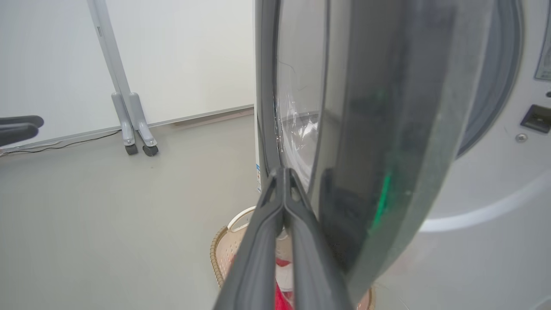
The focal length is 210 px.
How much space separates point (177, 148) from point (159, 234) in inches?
17.39

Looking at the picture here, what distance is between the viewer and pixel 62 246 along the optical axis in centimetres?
50.2

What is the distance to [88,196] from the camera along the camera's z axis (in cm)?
65.1

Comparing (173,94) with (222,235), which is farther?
(173,94)

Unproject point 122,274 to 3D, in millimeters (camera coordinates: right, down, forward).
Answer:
(-329, 267, 452)

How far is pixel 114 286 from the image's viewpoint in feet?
1.404

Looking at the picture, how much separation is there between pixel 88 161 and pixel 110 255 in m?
0.509

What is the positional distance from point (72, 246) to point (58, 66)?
0.684 meters

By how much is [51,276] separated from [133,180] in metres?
0.334

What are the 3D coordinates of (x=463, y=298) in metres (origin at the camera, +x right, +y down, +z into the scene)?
(0.205, 0.157, 0.215)

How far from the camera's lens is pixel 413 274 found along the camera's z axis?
0.261m

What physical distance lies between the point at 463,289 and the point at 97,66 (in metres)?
1.208

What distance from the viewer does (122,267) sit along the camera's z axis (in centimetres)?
46.5

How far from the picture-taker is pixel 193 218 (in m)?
0.589

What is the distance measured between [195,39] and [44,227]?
0.897 meters

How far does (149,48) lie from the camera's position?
36.03 inches

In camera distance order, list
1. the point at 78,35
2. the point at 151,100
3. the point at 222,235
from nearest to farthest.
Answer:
the point at 222,235
the point at 78,35
the point at 151,100

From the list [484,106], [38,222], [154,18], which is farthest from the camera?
[154,18]

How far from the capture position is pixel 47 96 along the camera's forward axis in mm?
780

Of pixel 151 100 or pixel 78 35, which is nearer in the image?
pixel 78 35

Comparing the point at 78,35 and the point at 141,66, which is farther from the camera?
the point at 141,66

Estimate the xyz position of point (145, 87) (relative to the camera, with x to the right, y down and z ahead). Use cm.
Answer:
(-59.5, -30.4, 97.8)

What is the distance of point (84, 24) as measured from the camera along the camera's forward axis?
74.7cm
